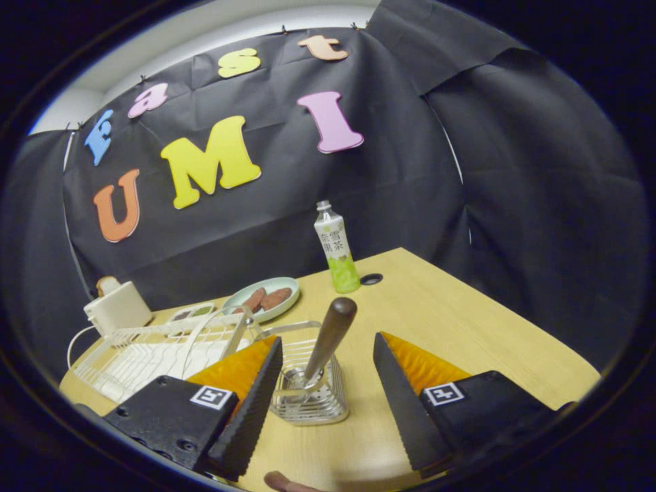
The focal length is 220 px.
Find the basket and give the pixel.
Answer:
(308, 389)

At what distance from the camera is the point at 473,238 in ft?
2.416

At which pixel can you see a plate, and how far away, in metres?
[264,297], 0.507 metres

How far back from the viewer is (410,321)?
0.996 ft

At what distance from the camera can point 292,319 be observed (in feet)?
1.334

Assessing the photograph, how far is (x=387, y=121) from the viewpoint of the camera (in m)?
0.679

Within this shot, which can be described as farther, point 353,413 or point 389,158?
point 389,158

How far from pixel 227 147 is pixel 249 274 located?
52.6 cm

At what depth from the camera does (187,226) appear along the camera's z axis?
0.662 m

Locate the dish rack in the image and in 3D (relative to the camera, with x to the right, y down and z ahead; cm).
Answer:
(157,351), at (-36.5, 25.5, 30.3)

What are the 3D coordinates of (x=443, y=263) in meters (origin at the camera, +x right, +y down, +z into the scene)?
(0.449, 0.075, 0.768)

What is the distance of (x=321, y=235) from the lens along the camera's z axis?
0.440 metres

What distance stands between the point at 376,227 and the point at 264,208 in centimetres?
37.8

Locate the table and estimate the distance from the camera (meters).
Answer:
[465,327], 0.240 meters

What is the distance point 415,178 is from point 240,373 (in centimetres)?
80.2

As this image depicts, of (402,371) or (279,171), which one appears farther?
(279,171)

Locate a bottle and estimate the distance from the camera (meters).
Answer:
(337,249), 0.442 meters

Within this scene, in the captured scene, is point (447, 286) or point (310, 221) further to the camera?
point (310, 221)

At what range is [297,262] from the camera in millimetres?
733

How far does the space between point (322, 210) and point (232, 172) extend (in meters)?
0.438

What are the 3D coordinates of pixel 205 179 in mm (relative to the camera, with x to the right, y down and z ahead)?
(-428, -270, 651)

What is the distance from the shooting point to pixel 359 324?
0.340 m

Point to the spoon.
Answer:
(327, 342)
